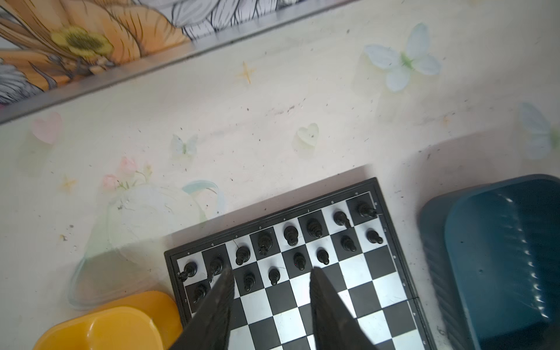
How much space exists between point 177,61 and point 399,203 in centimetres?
41.4

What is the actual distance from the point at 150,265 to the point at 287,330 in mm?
219

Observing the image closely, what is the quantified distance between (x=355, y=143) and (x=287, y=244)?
0.175m

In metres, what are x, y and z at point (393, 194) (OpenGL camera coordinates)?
(0.181, -0.036, -0.295)

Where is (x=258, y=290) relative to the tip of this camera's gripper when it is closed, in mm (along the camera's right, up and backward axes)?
(-20, -106, -177)

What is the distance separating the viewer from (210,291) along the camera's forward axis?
0.079m

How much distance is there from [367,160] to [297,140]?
110 millimetres

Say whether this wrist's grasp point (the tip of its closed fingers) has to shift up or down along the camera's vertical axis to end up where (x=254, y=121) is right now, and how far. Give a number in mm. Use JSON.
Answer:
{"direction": "up", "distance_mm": 121}

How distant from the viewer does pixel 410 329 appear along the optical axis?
26.1cm

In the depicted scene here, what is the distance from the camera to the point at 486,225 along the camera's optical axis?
0.283 metres

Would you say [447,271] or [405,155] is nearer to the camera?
[447,271]

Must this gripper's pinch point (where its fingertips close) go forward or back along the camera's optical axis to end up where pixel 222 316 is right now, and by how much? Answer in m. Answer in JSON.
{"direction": "back", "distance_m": 0.017}

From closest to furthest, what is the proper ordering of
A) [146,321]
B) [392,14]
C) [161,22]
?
[146,321] < [161,22] < [392,14]

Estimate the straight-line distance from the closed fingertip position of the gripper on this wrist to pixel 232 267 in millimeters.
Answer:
204

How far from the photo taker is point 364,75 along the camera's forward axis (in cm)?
31.2

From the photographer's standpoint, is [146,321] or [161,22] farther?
[161,22]

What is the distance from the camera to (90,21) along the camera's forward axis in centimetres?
26.3

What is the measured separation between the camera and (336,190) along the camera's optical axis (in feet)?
0.913

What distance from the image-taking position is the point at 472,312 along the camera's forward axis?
277 millimetres

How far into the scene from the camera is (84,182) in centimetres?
31.4

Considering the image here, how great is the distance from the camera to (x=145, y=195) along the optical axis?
1.013 ft

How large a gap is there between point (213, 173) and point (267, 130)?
10.5 centimetres

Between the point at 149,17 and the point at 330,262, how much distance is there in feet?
1.363

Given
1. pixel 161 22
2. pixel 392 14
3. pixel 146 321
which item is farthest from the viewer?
pixel 392 14

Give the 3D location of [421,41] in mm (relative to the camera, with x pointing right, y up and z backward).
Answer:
(237, 189, -313)

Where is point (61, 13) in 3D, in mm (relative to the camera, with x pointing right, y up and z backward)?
(-264, 181, -243)

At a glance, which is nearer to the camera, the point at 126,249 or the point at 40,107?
the point at 126,249
